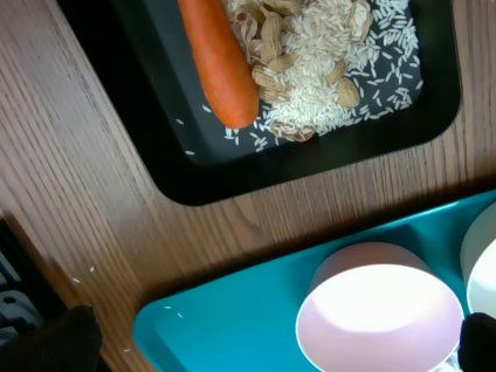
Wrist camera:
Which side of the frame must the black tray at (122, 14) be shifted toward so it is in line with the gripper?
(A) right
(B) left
A
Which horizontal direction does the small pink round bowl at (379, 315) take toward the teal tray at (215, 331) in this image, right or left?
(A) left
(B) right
A
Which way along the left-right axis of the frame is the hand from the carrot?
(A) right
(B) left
A
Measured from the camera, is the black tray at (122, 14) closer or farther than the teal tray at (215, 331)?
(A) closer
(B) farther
A
